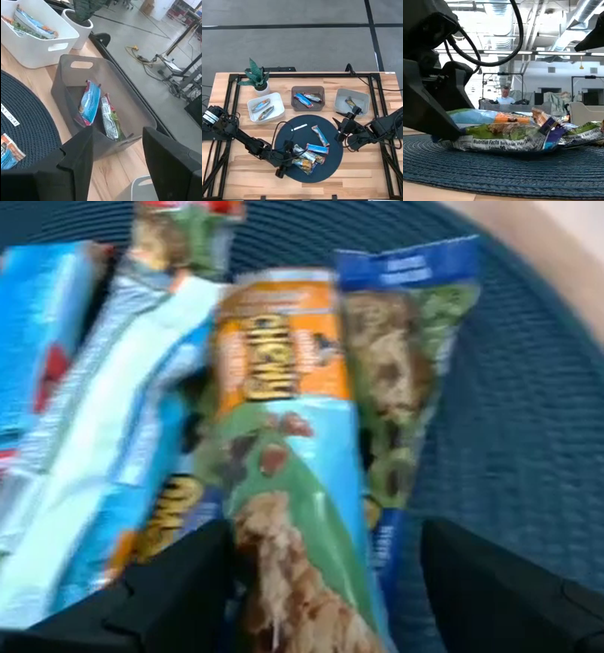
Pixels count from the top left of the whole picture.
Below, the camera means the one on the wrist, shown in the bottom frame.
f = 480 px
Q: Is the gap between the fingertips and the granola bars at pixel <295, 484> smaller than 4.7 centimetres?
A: Yep.
